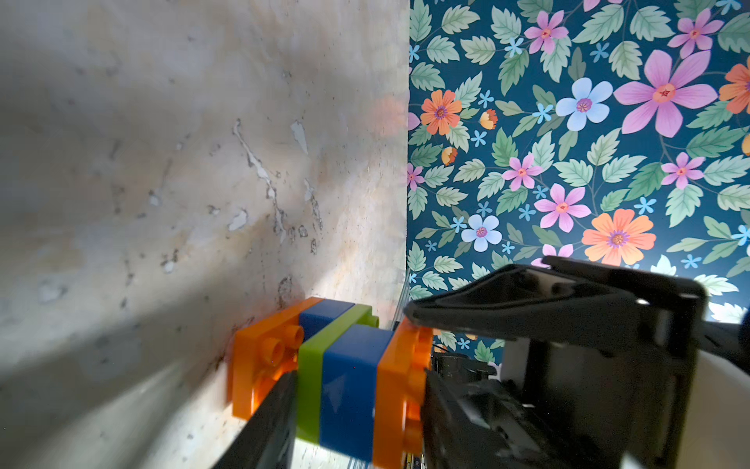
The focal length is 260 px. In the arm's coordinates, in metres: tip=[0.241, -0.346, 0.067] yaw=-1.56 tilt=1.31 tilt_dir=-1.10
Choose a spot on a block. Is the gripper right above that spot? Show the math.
Block: pixel (345, 365)
Where the gripper would land: (362, 384)
Gap right in the picture ~ -0.011 m
Gap up in the picture ~ 0.011 m
Picture right, in the arm's axes = (cos(yaw), sin(yaw)) = (cos(-1.56), sin(-1.56)) = (0.011, -1.000)
Picture up, in the arm's axes = (-sin(yaw), cos(yaw)) = (1.000, 0.011)
Move = gap right * picture right + gap up * picture up = -0.011 * (0.011, -1.000) + 0.011 * (1.000, 0.011) = (0.011, 0.011) m
Target = tip + move = (0.241, -0.346) + (0.011, 0.011) = (0.252, -0.335) m
Length of the move = sqrt(0.011**2 + 0.011**2) = 0.016 m
Lined up (within 0.02 m)? 0.016 < 0.02, so yes
